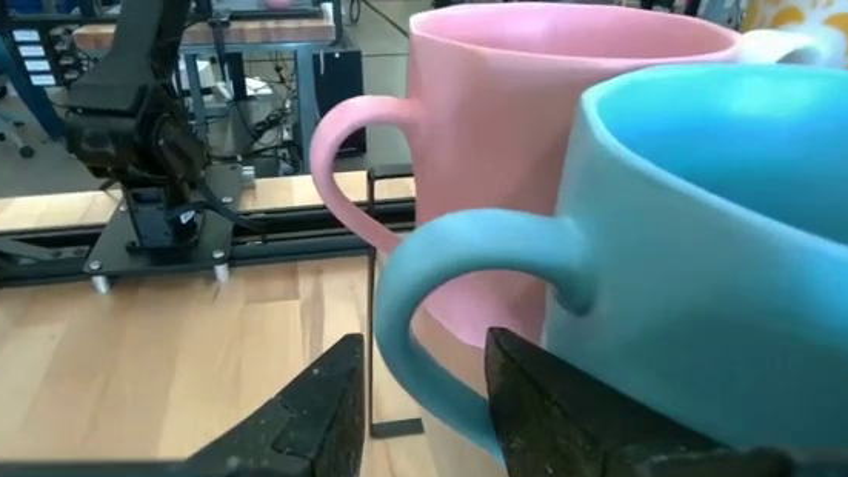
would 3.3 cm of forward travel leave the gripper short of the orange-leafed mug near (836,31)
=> Yes
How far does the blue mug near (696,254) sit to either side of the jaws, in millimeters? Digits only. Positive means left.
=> -32
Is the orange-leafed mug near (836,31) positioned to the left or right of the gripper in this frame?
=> right
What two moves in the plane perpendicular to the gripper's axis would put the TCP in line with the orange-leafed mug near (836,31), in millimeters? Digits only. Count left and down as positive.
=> (-125, -71)
